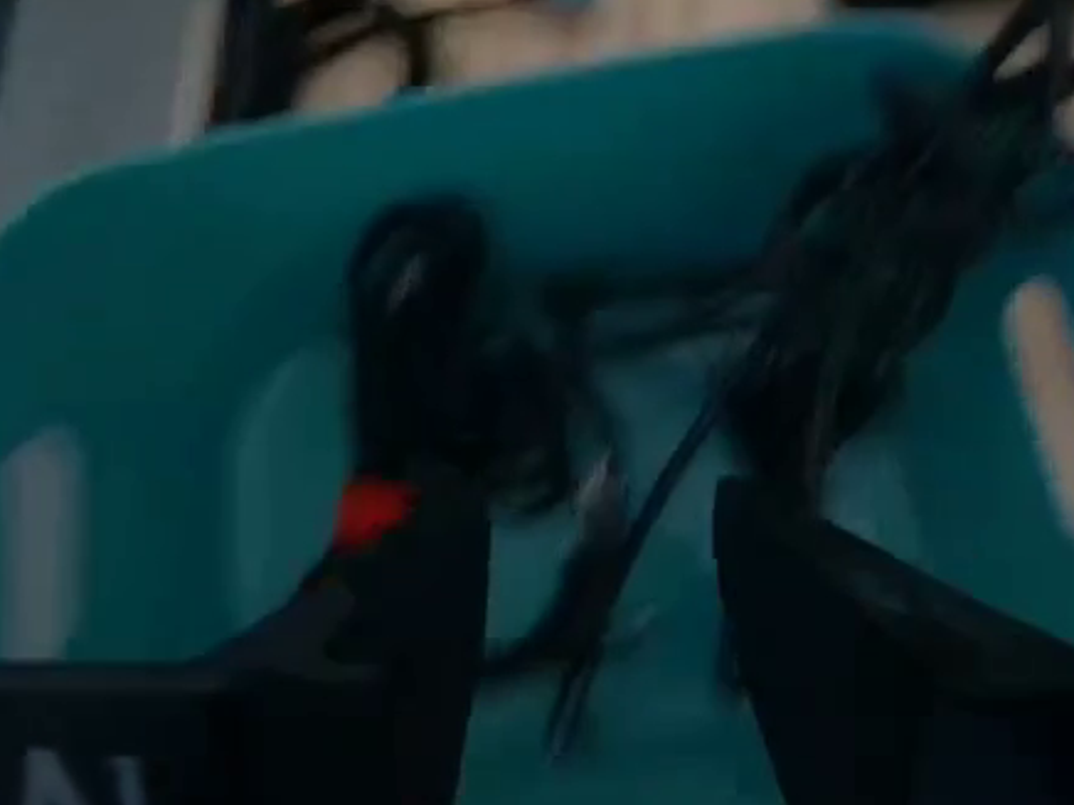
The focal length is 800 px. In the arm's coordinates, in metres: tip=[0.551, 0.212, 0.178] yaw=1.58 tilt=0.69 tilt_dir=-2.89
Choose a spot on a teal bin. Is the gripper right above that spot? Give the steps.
Teal bin: pixel (141, 313)
Where the gripper would land: (672, 588)
Gap right in the picture ≈ -0.143 m
Gap up in the picture ≈ 0.072 m
Picture right, in the arm's axes = (cos(yaw), sin(yaw)) = (cos(1.58), sin(1.58)) = (-0.009, 1.000)
Picture up, in the arm's axes = (-sin(yaw), cos(yaw)) = (-1.000, -0.009)
Move = gap right * picture right + gap up * picture up = -0.143 * (-0.009, 1.000) + 0.072 * (-1.000, -0.009) = (-0.071, -0.144) m
Goal = tip + move = (0.551, 0.212) + (-0.071, -0.144) = (0.480, 0.068) m
Distance to move = sqrt((-0.071)^2 + (-0.144)^2) = 0.161 m
Lined up (within 0.02 m)? 0.161 >= 0.02, so no
